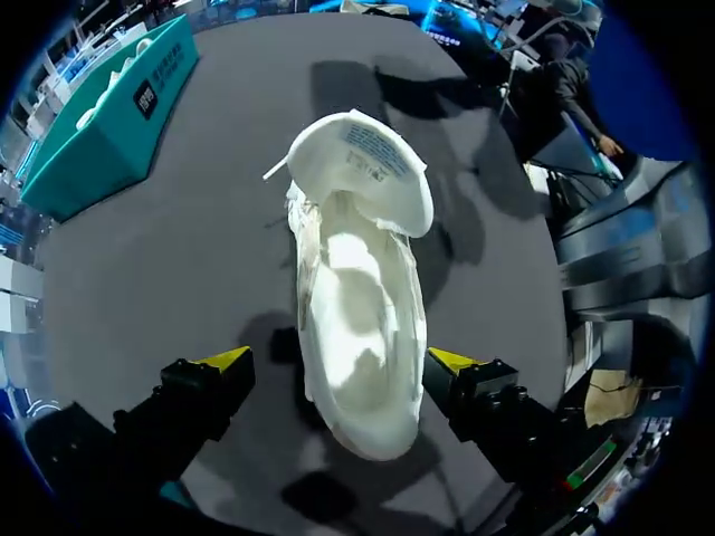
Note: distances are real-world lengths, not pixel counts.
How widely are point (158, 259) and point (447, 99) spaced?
1.642ft

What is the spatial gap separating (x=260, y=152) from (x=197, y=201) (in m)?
0.096

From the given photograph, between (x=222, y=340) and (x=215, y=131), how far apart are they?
10.71 inches

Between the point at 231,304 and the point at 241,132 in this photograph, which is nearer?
the point at 231,304

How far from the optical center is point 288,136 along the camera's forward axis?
257 mm

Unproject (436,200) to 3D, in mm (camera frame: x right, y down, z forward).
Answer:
(103, -80, 262)

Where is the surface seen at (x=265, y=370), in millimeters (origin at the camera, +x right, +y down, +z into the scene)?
(-81, 98, 202)

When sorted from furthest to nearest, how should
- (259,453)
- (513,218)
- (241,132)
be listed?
(513,218)
(241,132)
(259,453)

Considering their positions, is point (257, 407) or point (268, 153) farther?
point (268, 153)

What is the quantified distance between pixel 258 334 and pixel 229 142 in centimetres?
24.0

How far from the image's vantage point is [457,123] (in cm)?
30.2

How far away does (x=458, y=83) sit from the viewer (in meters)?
0.340

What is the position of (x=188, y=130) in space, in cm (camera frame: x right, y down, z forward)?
(-24.1, -20.5, 24.5)

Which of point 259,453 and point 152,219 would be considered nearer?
point 259,453

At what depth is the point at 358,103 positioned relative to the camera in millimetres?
284

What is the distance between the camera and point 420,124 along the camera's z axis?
0.288 m

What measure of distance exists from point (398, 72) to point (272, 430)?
0.568 meters

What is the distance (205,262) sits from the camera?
0.215 meters

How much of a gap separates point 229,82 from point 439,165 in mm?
377

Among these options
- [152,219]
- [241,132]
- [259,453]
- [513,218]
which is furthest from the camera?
[513,218]

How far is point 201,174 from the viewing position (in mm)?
234

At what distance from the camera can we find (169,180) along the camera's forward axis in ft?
0.743

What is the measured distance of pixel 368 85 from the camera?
0.297 m
